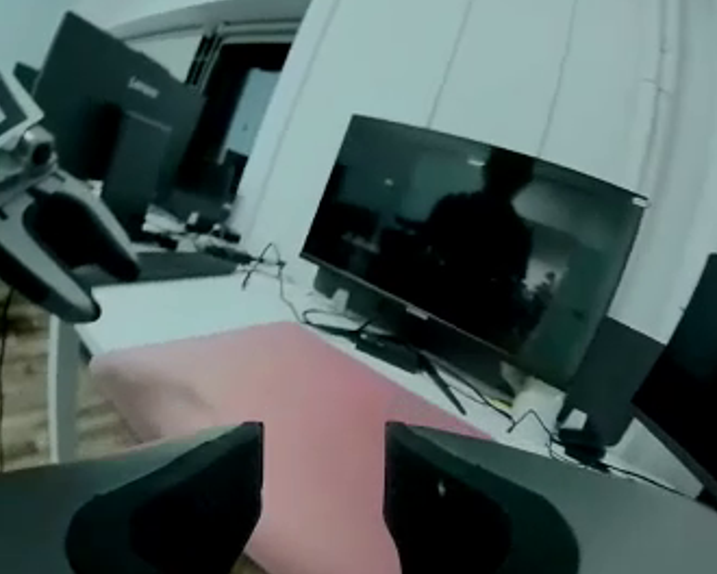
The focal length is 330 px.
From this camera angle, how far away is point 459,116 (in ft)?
2.705

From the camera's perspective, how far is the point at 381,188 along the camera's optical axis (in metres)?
0.678

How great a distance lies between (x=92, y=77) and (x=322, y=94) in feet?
2.286

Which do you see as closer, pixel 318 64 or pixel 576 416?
pixel 576 416

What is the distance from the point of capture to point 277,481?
27.3 centimetres

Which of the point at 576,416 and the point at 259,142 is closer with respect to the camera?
the point at 576,416

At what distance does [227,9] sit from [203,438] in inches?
73.60

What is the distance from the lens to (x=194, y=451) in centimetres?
7.3

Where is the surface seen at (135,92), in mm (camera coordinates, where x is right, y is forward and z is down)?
(-513, 589, -458)

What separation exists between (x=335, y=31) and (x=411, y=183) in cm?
74.7

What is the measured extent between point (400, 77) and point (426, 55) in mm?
102

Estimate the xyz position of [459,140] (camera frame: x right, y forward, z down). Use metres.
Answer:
(0.203, 0.605, -0.284)

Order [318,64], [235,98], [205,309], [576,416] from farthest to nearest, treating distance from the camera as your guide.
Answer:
[235,98] → [318,64] → [576,416] → [205,309]

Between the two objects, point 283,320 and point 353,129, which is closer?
point 283,320

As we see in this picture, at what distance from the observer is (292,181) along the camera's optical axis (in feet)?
3.371

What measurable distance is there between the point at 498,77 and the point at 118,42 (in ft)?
3.067

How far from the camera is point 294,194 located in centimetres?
102.5

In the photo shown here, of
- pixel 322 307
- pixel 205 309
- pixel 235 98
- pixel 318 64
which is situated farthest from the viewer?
pixel 235 98

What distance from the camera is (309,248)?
75.5 cm

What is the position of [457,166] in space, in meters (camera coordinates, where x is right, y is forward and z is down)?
(0.195, 0.610, -0.231)

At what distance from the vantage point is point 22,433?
28.21 inches

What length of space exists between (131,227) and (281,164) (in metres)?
0.534

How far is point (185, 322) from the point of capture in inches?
18.40
